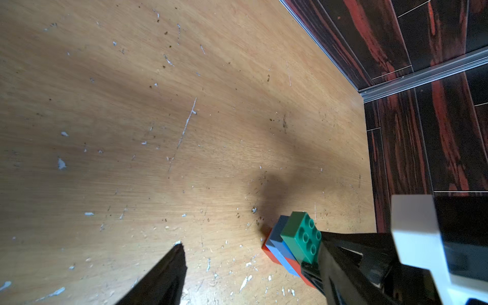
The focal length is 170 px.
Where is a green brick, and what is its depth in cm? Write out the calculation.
Pixel: (300, 234)
Endpoints: (288, 247), (316, 228)
Apparent size = √((316 − 288)² + (247 − 228)²) = 34 px
True size ≈ 3.5 cm
Depth = focal length × true size ÷ apparent size = 170 × 3.5 ÷ 34 = 17.5 cm
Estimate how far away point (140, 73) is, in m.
0.165
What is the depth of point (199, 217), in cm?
18.5
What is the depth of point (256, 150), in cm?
25.2
